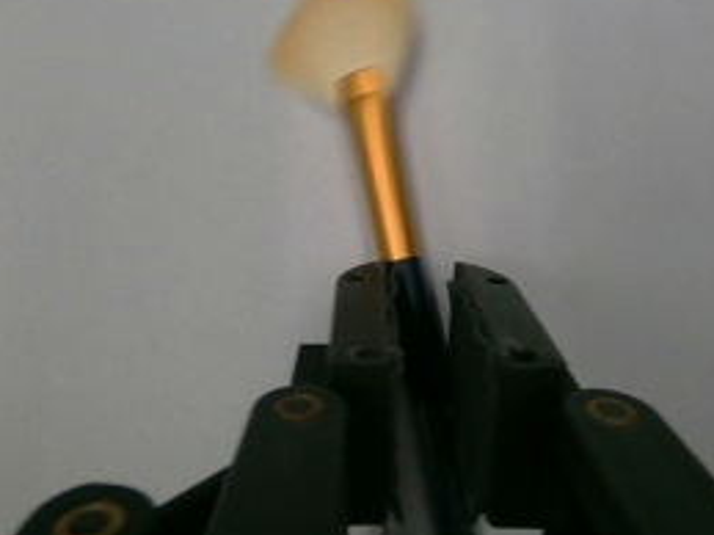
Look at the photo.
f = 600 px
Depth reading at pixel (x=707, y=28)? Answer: Approx. 11.5 centimetres.
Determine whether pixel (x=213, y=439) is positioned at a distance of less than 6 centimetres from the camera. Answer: No.
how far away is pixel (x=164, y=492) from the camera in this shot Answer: Approx. 10.6 centimetres.
